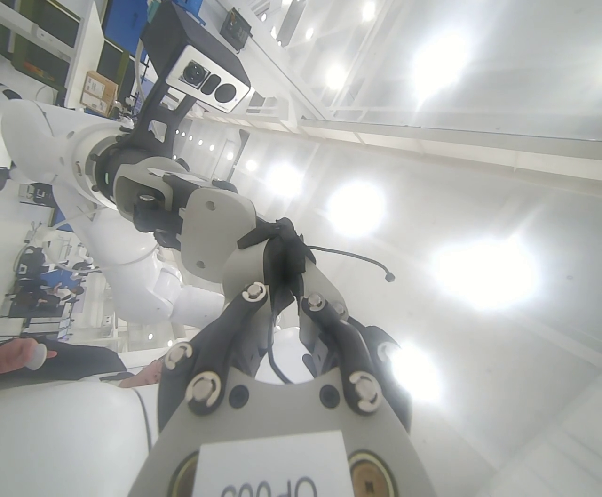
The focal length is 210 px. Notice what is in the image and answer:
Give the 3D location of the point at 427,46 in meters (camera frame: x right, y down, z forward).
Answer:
(2.623, -3.807, 3.997)

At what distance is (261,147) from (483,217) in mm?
5459

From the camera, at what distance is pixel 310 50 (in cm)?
509.7

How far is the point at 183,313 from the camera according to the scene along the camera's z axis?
17.32 inches

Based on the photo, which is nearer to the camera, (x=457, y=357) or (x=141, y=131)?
(x=141, y=131)

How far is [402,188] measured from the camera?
4351mm

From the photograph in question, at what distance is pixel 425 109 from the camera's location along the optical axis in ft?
13.40

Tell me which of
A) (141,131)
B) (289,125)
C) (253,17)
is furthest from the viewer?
(289,125)

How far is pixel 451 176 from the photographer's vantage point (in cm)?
400.7

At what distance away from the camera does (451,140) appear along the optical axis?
3781 mm

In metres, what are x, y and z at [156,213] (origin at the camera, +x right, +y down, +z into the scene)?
(-0.090, -0.022, 0.143)

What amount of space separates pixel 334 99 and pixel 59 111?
236.10 inches

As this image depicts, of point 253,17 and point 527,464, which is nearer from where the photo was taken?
point 527,464

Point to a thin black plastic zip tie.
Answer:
(349, 254)

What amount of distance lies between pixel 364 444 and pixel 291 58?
7083 mm

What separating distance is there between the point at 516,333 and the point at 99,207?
5667mm

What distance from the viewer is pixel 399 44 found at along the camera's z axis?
4200 mm

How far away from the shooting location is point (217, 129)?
6.50 m
